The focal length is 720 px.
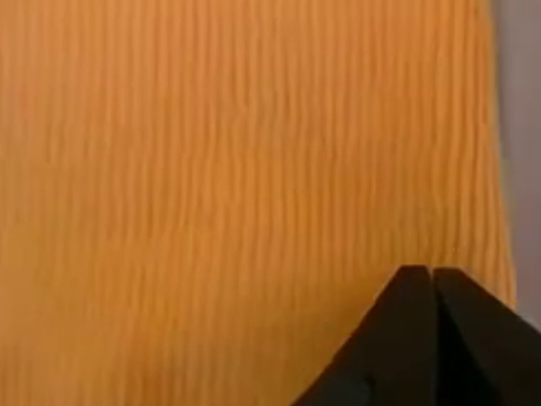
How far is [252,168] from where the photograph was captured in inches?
4.77

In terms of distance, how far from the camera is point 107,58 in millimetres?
124

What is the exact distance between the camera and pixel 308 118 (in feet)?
0.395

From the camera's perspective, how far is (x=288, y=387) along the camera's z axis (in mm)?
118

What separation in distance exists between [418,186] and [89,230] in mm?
55

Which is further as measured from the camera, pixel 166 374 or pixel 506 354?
pixel 166 374

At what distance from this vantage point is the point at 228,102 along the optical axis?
12.2 centimetres

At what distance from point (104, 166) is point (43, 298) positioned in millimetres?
24

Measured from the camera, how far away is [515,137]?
0.119 metres

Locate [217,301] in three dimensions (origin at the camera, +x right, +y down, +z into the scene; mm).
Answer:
(-8, 16, 119)

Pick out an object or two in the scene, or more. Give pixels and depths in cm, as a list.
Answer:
- orange towel (71, 115): 12.4 cm

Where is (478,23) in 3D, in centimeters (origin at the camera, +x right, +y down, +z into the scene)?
(3.5, -3.0, 11.7)

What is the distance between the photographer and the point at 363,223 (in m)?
0.118

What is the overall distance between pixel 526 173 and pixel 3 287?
0.090 meters

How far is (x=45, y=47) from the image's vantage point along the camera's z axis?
0.125m

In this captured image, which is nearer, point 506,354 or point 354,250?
point 506,354
